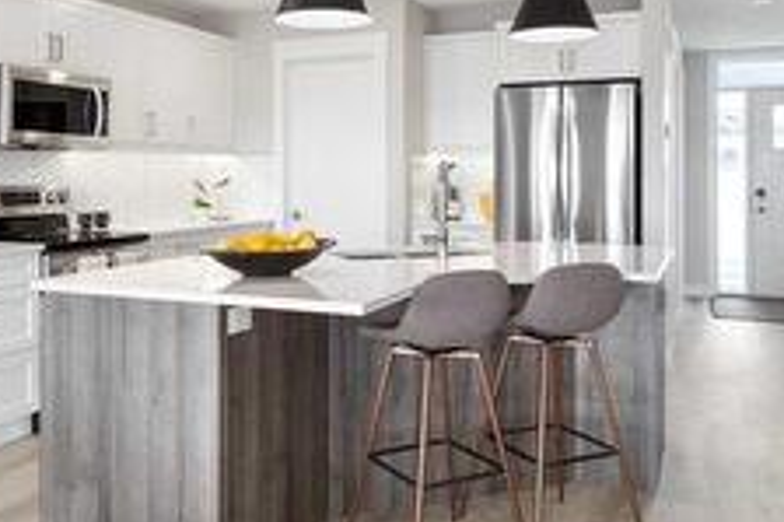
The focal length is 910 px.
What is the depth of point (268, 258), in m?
2.90
